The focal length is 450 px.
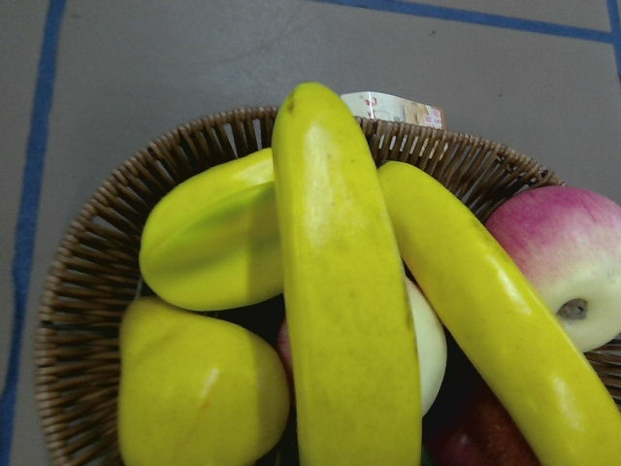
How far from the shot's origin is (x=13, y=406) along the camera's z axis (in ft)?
0.727

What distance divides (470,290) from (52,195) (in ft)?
0.720

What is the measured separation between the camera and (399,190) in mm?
188

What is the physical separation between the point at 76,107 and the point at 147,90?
0.134 feet

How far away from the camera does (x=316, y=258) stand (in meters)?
0.120

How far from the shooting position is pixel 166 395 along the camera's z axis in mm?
163

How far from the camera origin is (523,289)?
17.3 cm

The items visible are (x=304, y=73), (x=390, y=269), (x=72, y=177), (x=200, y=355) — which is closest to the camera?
(x=390, y=269)

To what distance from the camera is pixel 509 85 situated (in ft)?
1.051

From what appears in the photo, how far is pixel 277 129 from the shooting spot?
0.139 meters

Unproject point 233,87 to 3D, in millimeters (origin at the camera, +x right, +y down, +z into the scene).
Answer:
(-49, -89, 279)

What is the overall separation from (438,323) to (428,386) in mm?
26

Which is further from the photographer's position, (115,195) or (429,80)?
(429,80)

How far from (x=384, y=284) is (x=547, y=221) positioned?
5.13 inches

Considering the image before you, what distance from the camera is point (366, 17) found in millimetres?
308

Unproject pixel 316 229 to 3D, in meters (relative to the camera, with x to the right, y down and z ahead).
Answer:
(0.001, -0.001, 0.121)

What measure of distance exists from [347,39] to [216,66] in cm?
9.0

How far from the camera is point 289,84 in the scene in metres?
0.286

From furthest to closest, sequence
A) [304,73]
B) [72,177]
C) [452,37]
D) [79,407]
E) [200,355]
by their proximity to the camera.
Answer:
[452,37] > [304,73] > [72,177] > [79,407] > [200,355]

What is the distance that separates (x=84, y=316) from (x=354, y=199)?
0.151 m

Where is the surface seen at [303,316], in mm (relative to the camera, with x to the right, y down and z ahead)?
(-2, 23, 119)

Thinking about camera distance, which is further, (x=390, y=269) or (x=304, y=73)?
(x=304, y=73)

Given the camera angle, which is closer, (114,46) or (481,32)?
(114,46)
